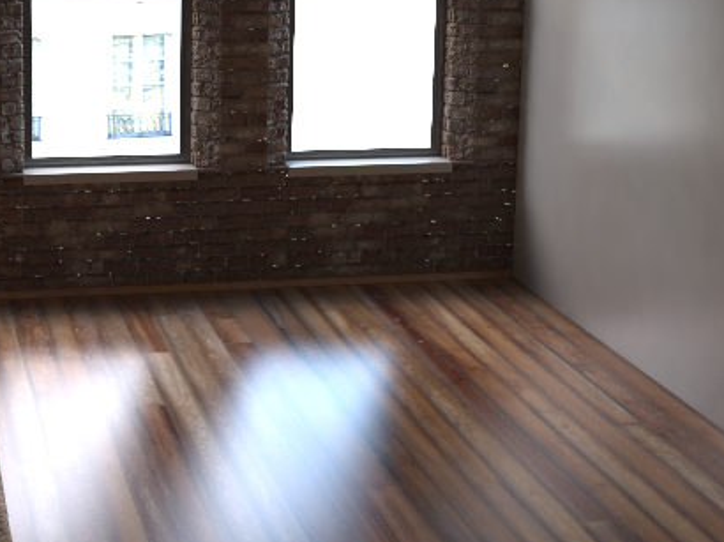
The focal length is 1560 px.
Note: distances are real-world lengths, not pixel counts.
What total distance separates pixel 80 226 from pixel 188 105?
2.95 ft

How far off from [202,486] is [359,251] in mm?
2943

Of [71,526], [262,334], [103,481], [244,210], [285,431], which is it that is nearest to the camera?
[71,526]

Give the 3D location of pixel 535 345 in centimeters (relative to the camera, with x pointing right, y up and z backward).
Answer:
(86, -36, -808)

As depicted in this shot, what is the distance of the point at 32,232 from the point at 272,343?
150 centimetres

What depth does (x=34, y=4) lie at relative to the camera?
26.9ft

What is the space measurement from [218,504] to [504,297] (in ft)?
10.4

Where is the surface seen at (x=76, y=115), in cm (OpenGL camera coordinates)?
(-155, 84, -842)

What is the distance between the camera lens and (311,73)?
8746mm

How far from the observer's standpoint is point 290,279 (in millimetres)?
8866

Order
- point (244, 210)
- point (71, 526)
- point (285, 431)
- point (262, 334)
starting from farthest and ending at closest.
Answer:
point (244, 210)
point (262, 334)
point (285, 431)
point (71, 526)

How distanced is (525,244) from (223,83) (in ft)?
6.43

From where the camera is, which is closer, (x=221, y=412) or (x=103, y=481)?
(x=103, y=481)

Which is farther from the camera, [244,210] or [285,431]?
[244,210]

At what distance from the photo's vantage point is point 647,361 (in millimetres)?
7727

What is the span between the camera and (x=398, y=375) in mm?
7553

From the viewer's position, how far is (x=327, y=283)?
29.2 ft

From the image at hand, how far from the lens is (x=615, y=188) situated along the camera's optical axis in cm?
791

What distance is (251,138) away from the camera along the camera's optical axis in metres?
8.57

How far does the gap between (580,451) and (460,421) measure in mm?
545

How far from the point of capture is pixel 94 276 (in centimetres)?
852

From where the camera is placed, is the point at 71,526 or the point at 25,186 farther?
the point at 25,186

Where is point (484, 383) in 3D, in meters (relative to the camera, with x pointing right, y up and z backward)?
(0.56, -0.51, -7.50)
